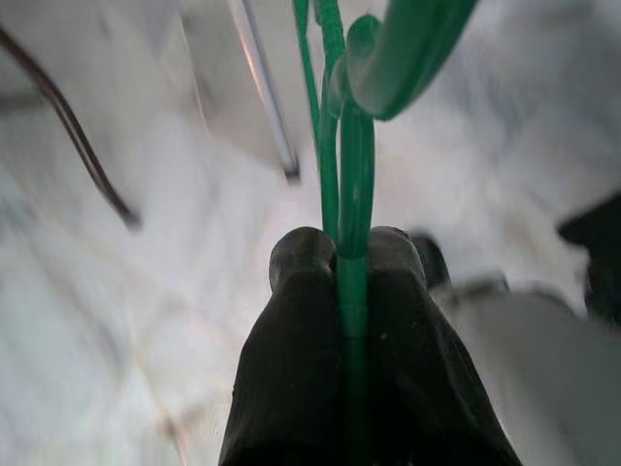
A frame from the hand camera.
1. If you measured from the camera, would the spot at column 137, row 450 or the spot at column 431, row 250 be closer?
the spot at column 431, row 250
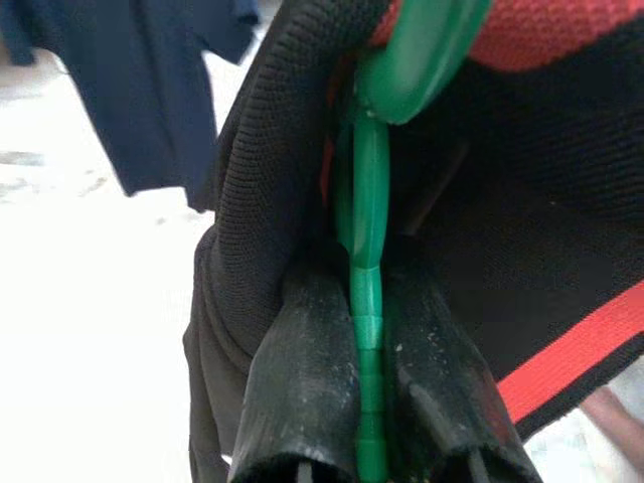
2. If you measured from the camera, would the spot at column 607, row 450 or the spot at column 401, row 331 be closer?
the spot at column 401, row 331
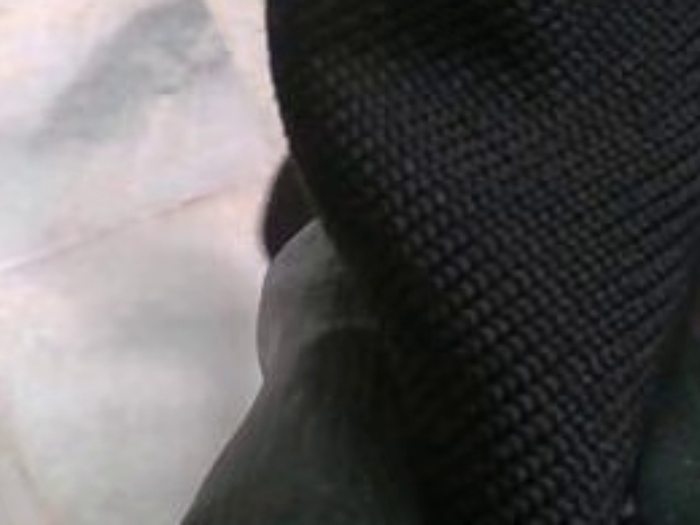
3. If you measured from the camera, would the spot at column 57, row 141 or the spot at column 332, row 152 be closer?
the spot at column 332, row 152
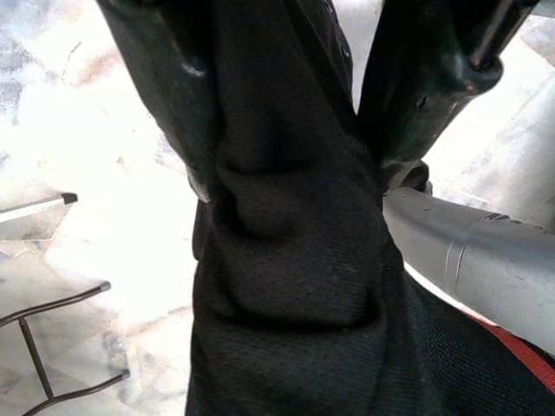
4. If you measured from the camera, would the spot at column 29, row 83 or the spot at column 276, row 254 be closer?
the spot at column 276, row 254
